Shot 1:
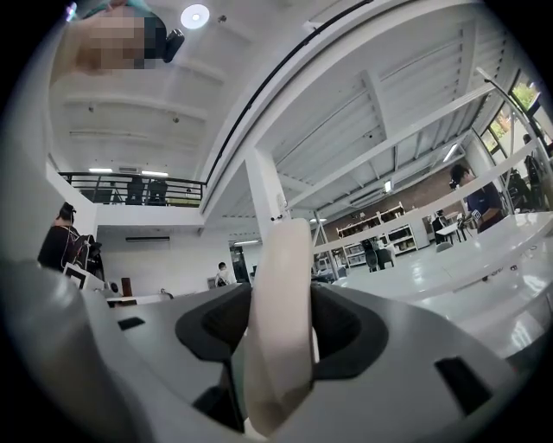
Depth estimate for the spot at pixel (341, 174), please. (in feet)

2.6 feet

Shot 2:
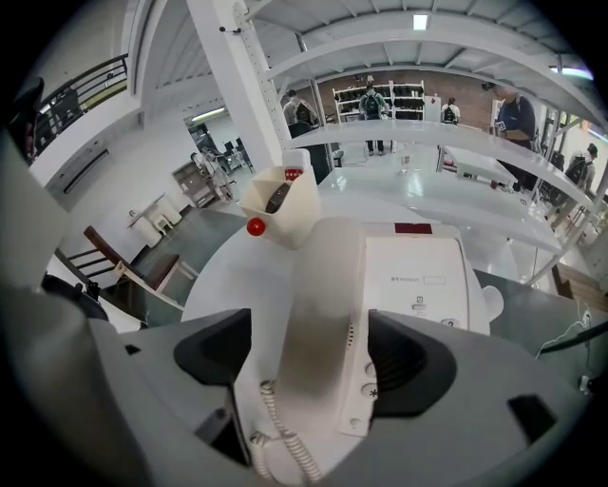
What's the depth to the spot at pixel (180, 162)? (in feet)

8.9 feet

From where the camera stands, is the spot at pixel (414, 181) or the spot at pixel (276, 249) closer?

the spot at pixel (276, 249)

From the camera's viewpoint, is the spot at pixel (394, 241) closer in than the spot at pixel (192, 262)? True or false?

true

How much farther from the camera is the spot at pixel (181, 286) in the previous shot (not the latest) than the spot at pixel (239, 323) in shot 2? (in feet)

9.7 feet

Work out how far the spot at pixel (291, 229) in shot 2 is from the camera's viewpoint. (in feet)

0.7 feet

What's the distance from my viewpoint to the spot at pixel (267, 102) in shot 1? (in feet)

3.6 feet

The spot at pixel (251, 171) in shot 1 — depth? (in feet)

4.5 feet

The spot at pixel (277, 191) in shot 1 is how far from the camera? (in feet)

4.2 feet

